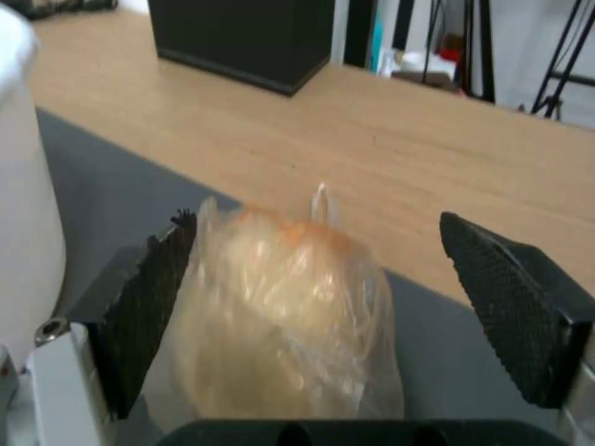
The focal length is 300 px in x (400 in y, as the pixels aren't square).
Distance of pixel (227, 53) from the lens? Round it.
Approx. 34 cm.
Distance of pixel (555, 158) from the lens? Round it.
Approx. 25 cm.
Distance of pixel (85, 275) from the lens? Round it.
Approx. 16 cm.
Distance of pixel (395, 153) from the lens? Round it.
Approx. 24 cm.
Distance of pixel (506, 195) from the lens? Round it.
Approx. 22 cm.
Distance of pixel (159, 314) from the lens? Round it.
Approx. 9 cm.
